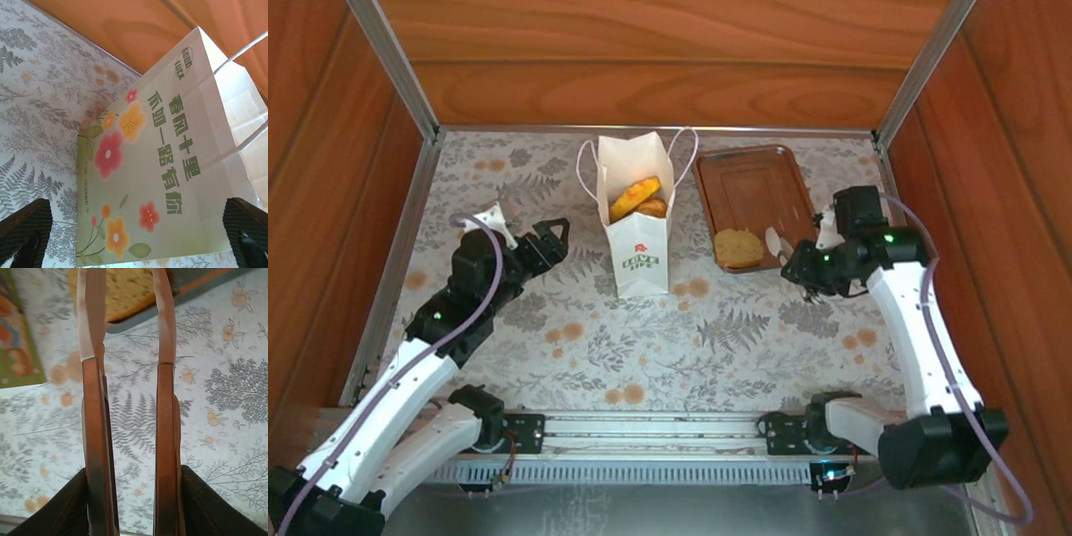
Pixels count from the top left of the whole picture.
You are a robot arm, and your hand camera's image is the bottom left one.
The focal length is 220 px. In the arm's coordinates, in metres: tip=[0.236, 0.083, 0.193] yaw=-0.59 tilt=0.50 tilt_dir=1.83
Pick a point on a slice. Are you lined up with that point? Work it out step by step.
Slice: pixel (127, 290)
Spot straight below the gripper: (134, 476)
Error right in the image ≈ -0.065 m
Error up in the image ≈ 0.133 m
Image right, in the arm's axes = (cos(yaw), sin(yaw)) = (cos(-0.59), sin(-0.59)) = (0.831, -0.556)
Image up, in the arm's axes = (-sin(yaw), cos(yaw)) = (0.556, 0.831)
Move = error right × image right + error up × image up = -0.065 × (0.831, -0.556) + 0.133 × (0.556, 0.831) = (0.020, 0.147) m
Goal = tip + move = (0.236, 0.083) + (0.020, 0.147) = (0.256, 0.230) m
Length of the move = √(0.020² + 0.147²) = 0.148 m
Lined up (within 0.02 m)? 0.148 ≥ 0.02, so no
